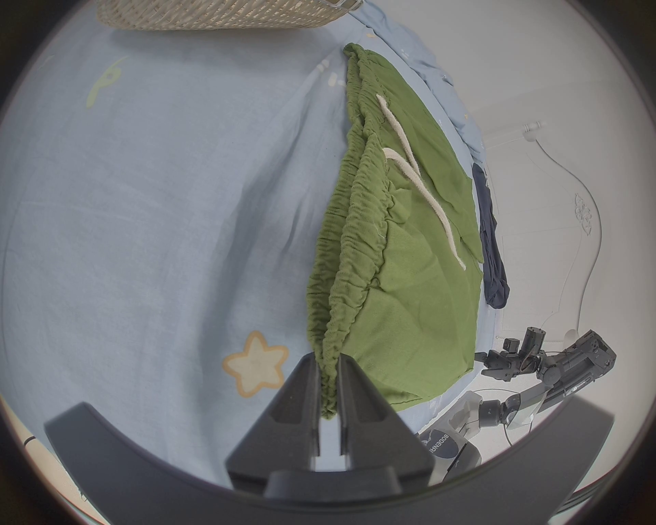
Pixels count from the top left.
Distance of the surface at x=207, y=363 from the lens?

6.5 centimeters

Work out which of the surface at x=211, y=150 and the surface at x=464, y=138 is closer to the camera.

the surface at x=211, y=150

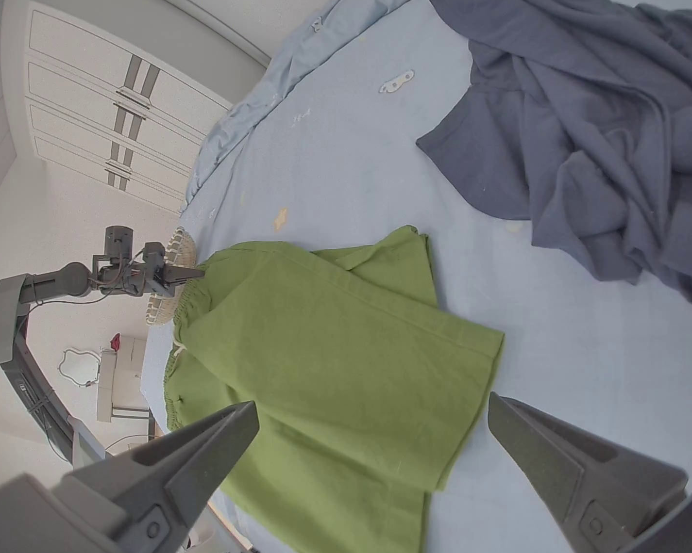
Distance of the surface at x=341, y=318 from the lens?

19.2 centimeters

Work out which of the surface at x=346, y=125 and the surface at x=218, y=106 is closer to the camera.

the surface at x=346, y=125

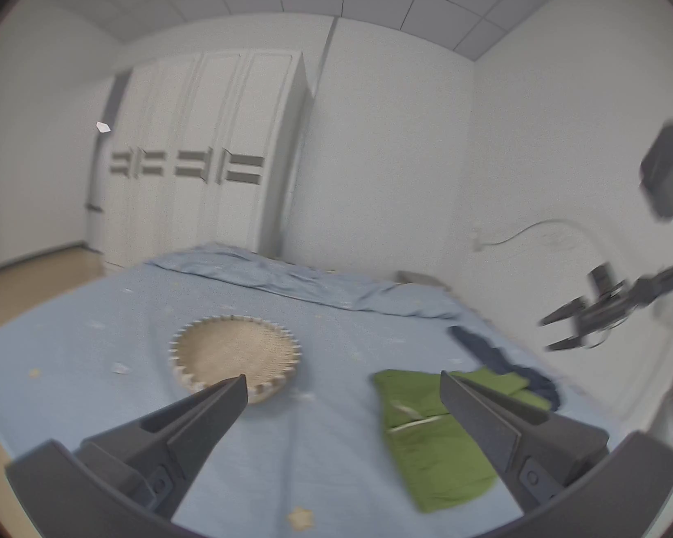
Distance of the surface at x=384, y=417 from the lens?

36.3 centimeters

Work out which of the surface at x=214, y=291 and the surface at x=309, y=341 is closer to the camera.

the surface at x=309, y=341

